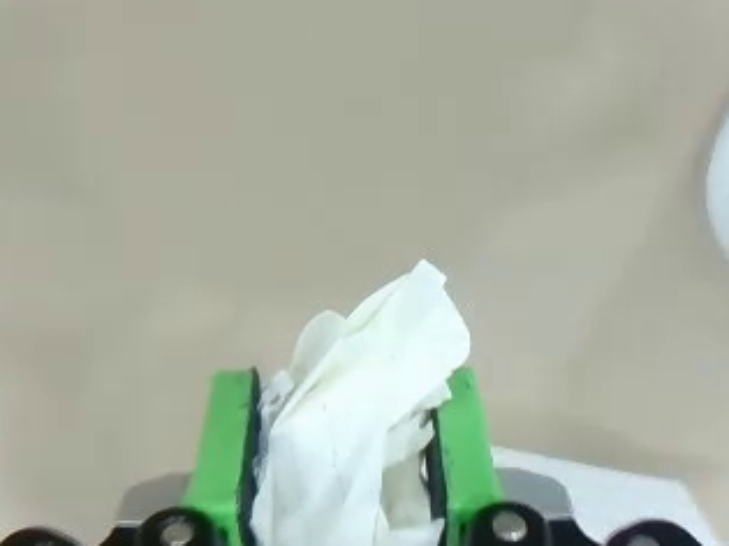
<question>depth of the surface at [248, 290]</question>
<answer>11.9 inches</answer>
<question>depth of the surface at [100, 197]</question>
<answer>10.9 inches</answer>
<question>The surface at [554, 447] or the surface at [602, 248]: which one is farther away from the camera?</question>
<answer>The surface at [554, 447]</answer>
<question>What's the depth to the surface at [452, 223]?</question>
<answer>11.5 inches</answer>
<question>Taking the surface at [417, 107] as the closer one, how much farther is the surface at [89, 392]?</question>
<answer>2.4 inches</answer>
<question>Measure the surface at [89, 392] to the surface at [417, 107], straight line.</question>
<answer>6.9 inches</answer>
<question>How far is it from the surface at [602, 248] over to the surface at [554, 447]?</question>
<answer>4.2 inches</answer>
